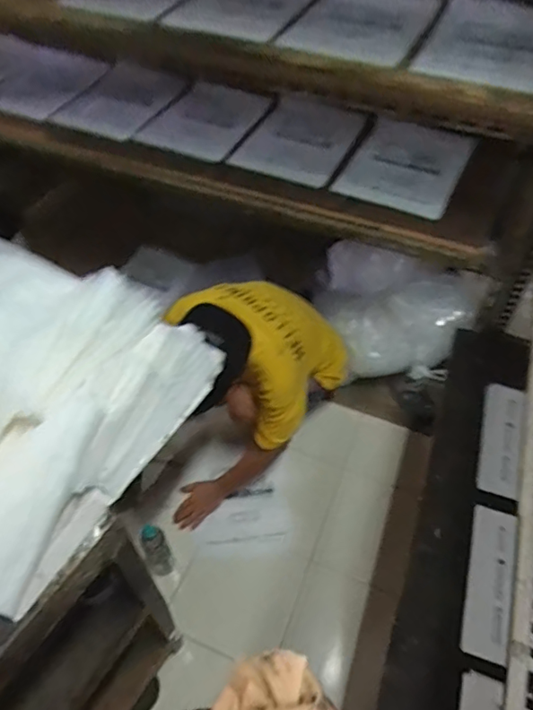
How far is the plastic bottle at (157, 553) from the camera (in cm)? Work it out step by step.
Endpoints: (148, 524), (165, 575)
True size ≈ 14.3 cm
Apparent size = √((165 - 148)² + (575 - 524)²) = 54 px
Focal length ≈ 530 px
Depth = focal length × true size / apparent size = 530 × 14.3 / 54 = 140.4 cm
